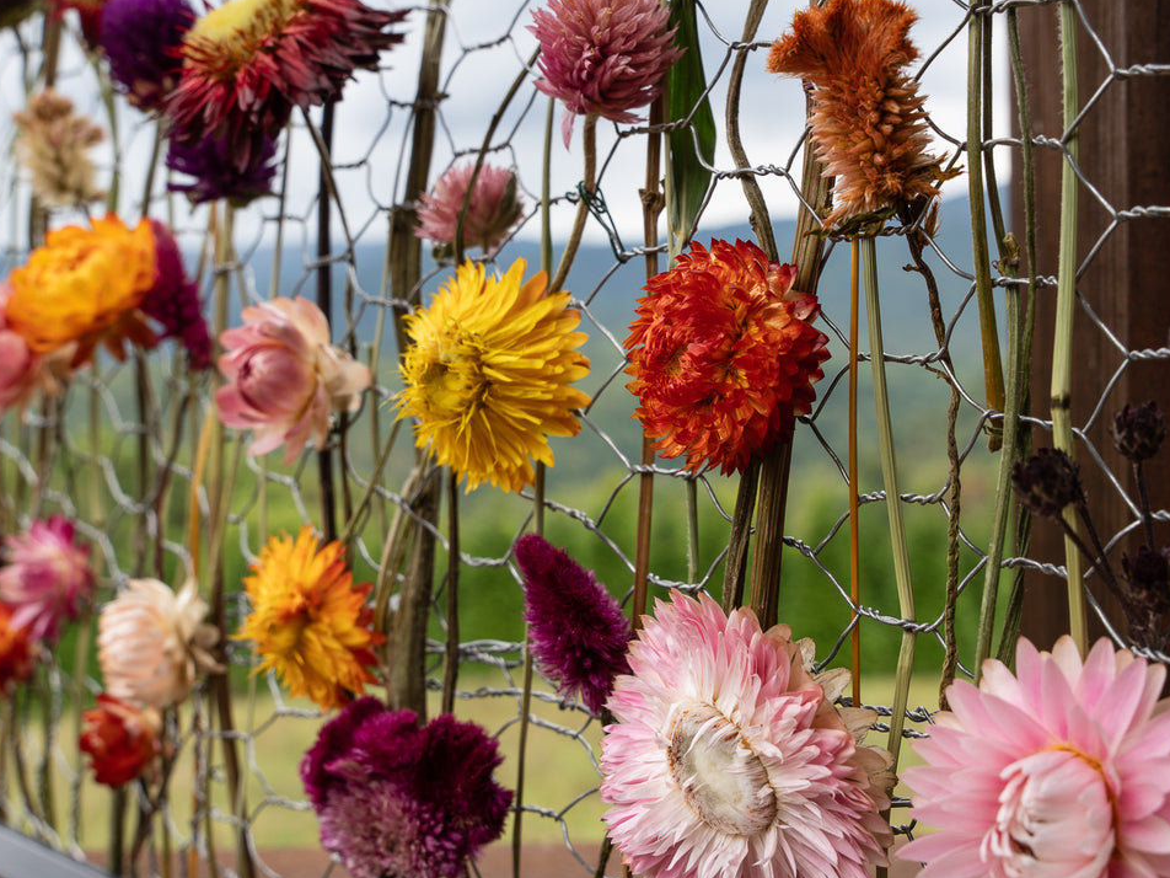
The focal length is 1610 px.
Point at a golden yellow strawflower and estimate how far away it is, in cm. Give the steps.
Pixel: (493, 375)
Opposite edges: (486, 481), (518, 261)
Size in the image = sqrt((518 - 486)^2 + (481 - 261)^2) = 222 px
Real size ≈ 4.0 cm
Depth = focal length * real size / size in the image = 1610 * 4.0 / 222 = 29.0 cm
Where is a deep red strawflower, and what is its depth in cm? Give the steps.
Pixel: (272, 60)
Opposite edges: (170, 122), (407, 10)
Size in the image = sqrt((407 - 170)^2 + (122 - 10)^2) = 262 px
Real size ≈ 5.4 cm
Depth = focal length * real size / size in the image = 1610 * 5.4 / 262 = 33.2 cm
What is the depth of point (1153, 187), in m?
0.261
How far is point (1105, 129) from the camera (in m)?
0.266
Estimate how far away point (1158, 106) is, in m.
0.260
